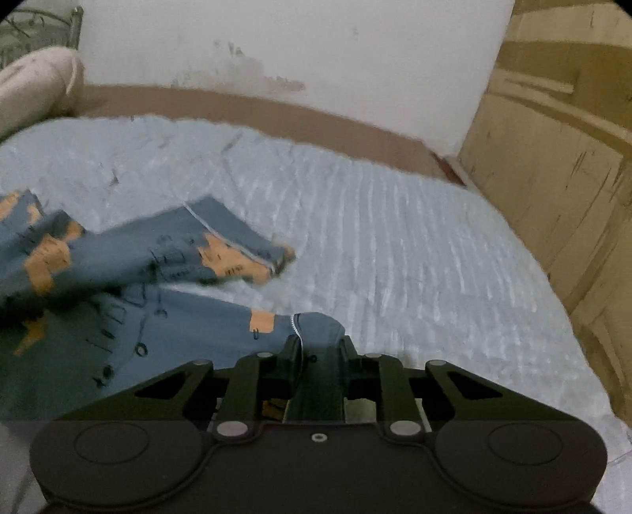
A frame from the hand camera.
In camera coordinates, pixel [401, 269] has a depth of 29.4cm.
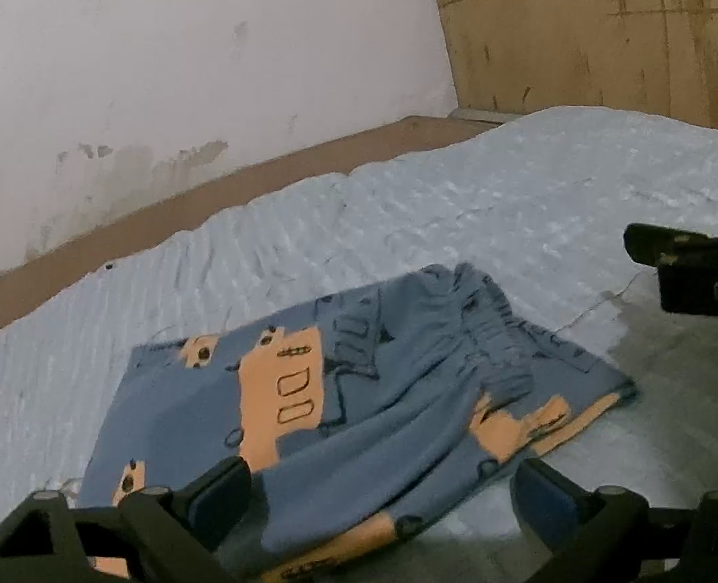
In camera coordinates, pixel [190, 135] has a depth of 134.0cm.
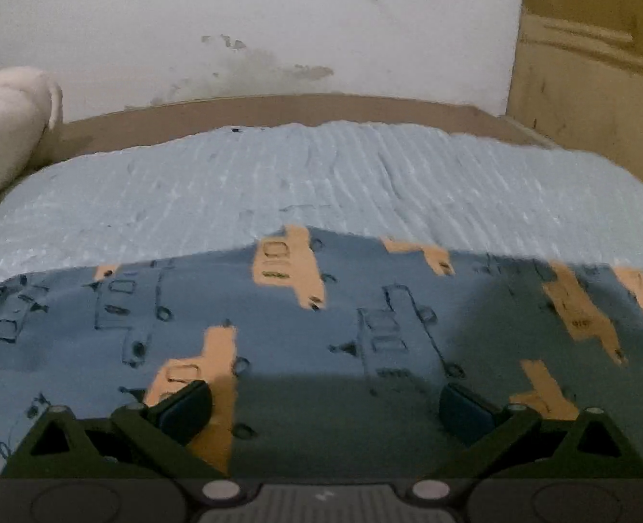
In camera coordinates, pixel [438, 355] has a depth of 16.9cm.
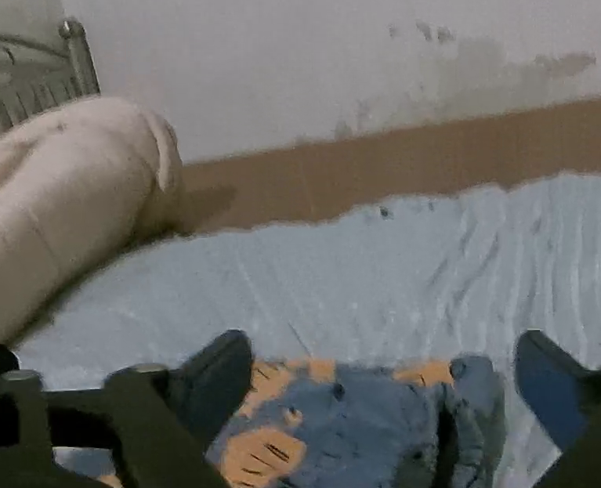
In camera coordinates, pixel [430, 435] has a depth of 23.9cm.
